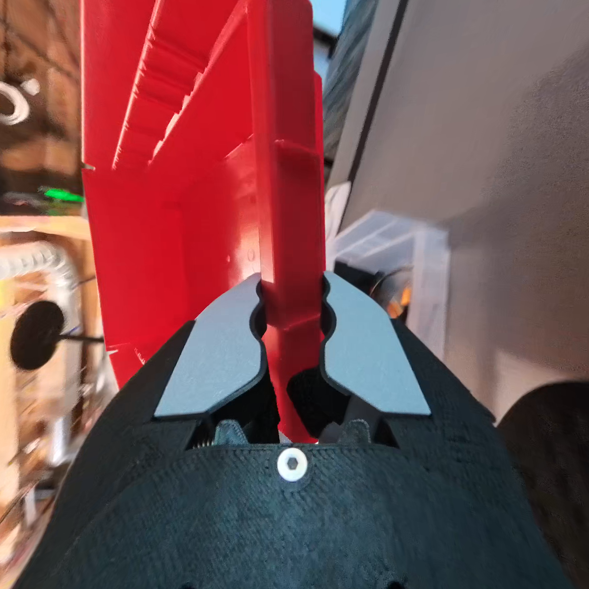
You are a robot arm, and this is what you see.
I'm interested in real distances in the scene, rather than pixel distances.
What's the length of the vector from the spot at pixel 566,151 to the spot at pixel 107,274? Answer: 44 centimeters or so.
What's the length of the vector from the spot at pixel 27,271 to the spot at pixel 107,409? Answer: 321 centimeters or so.
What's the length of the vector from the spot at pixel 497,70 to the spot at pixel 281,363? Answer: 37 centimeters or so.
